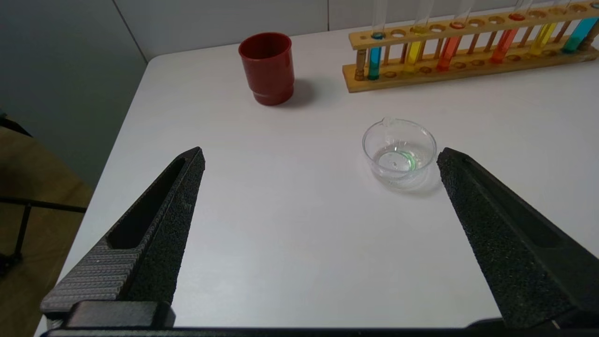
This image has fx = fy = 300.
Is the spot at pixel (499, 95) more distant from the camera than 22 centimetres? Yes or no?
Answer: Yes
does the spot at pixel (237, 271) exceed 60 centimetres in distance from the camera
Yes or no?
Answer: No
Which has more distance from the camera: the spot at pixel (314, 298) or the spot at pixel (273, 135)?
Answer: The spot at pixel (273, 135)
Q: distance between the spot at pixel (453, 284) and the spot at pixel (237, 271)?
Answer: ~22.7 centimetres
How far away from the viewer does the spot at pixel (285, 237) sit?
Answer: ~35.3 centimetres
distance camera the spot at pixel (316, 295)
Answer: ~31.0 centimetres
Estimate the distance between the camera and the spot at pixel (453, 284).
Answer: ~30.2 centimetres
